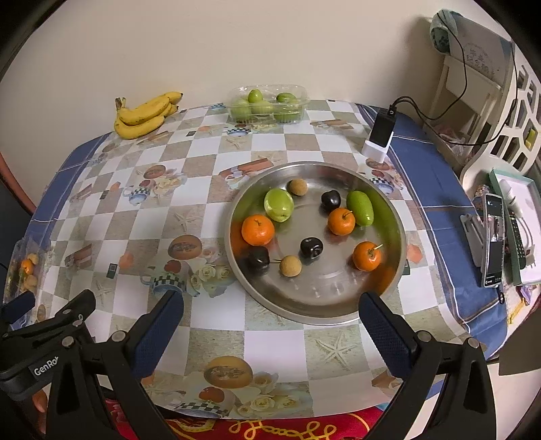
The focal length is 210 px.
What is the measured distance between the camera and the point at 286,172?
0.308 meters

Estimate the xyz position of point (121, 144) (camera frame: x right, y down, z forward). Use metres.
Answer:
(-0.428, -0.255, 0.448)

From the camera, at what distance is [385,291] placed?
202 mm

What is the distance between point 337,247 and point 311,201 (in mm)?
81

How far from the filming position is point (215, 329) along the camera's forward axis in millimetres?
218

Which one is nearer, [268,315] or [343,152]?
[268,315]

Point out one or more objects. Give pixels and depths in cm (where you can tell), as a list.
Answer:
- round steel tray (324, 304): 23.0 cm
- white block (375, 151): 34.5 cm
- phone (492, 237)

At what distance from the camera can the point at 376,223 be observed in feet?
0.904

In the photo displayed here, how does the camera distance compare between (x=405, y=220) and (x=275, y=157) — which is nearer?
(x=405, y=220)

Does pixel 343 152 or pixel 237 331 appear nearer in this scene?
pixel 237 331

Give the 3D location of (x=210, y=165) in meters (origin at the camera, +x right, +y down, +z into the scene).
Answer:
(-0.110, -0.126, 0.361)

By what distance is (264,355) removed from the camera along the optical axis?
0.654 ft

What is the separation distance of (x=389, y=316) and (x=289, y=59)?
595mm

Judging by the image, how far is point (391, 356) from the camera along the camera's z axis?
0.217 feet

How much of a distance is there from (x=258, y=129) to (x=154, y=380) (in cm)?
48.4

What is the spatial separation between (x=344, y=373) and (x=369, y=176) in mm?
315

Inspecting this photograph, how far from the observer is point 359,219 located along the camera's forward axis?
26.4cm

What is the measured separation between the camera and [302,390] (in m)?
0.172
